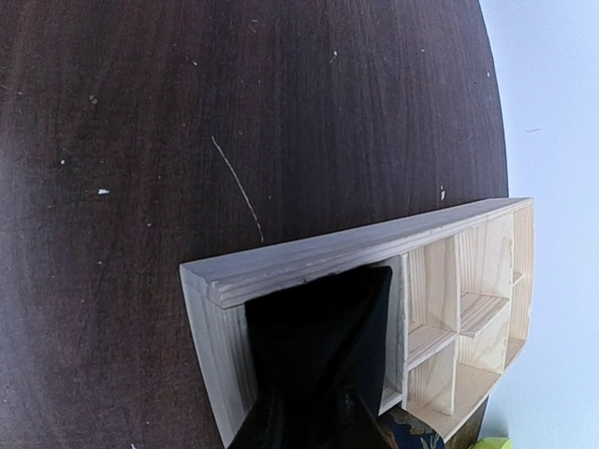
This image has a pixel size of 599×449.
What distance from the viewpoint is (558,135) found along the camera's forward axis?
0.306m

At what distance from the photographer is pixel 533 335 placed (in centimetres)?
33.3

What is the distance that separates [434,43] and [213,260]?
0.896ft

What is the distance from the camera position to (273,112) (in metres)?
0.155

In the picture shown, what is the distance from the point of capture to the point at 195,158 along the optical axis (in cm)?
13.3

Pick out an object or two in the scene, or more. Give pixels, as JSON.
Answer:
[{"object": "tie", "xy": [318, 360]}]

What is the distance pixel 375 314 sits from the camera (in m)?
0.099

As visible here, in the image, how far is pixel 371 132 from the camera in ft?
0.643

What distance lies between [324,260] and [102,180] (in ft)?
0.306

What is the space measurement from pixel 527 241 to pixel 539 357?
0.641 feet

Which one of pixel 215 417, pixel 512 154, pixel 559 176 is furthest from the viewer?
pixel 512 154

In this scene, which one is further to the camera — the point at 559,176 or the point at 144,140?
the point at 559,176

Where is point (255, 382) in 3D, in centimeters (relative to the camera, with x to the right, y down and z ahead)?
(-1.5, 5.0, 9.0)

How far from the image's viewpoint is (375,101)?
0.653 feet

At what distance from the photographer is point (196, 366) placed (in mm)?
133

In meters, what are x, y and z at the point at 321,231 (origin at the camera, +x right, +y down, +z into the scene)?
(0.009, 0.005, 0.174)

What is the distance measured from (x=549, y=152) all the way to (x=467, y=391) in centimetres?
31.0
